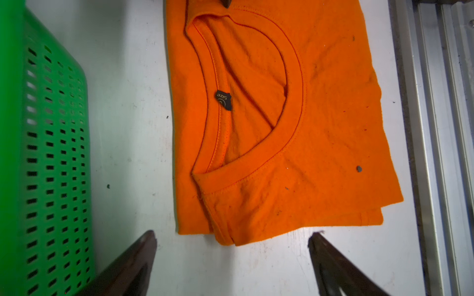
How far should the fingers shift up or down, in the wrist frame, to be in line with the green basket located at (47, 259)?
2 centimeters down relative to the gripper axis.
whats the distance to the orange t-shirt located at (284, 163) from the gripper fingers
About 8 centimeters straight-line.
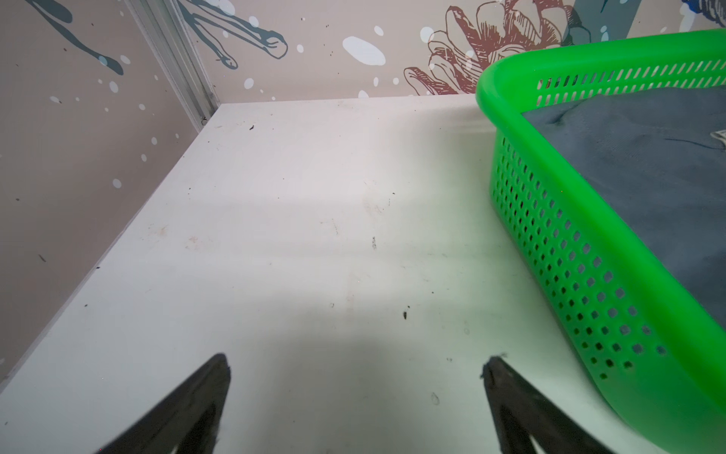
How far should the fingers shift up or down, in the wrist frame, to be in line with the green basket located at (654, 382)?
1 centimeter down relative to the gripper axis.
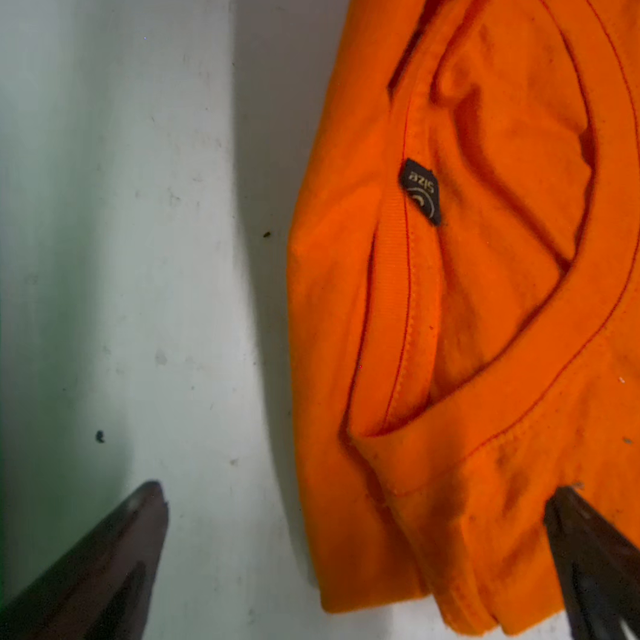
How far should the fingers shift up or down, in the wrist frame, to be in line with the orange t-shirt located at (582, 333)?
1 centimeter up relative to the gripper axis.
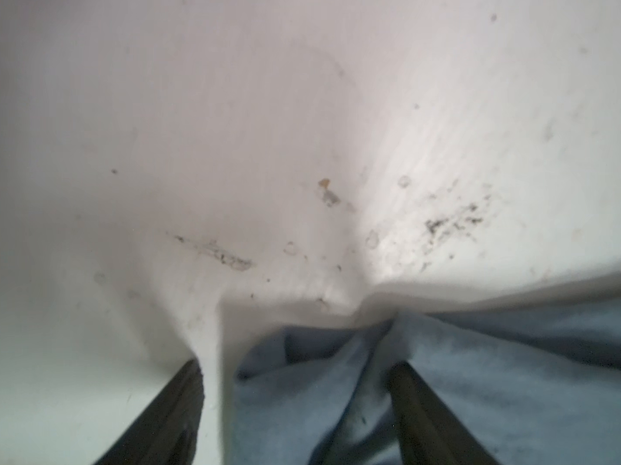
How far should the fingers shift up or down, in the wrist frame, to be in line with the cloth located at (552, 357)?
1 centimeter up relative to the gripper axis.
